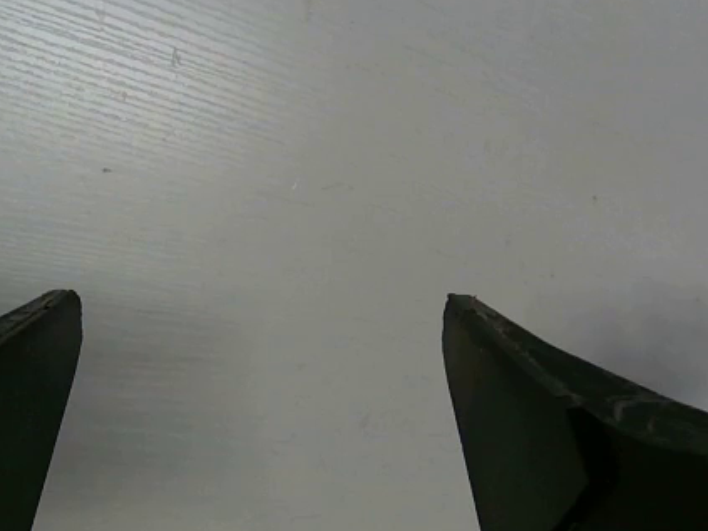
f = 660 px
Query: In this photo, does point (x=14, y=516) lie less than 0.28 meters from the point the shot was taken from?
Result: Yes
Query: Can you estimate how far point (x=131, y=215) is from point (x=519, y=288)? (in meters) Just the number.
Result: 0.216
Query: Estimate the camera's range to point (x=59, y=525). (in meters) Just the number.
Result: 0.251
